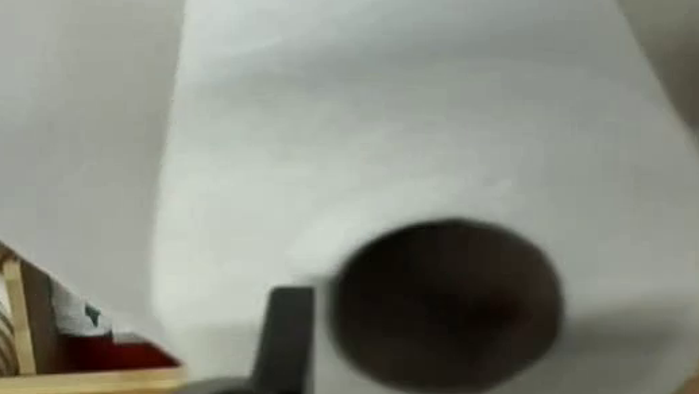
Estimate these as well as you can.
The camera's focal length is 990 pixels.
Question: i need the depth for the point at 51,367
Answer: It's about 51.4 cm away.

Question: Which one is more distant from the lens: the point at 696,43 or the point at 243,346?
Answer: Farther: the point at 696,43

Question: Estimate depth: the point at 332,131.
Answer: Around 15.6 cm.

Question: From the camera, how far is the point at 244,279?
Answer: Its depth is about 16.0 cm.

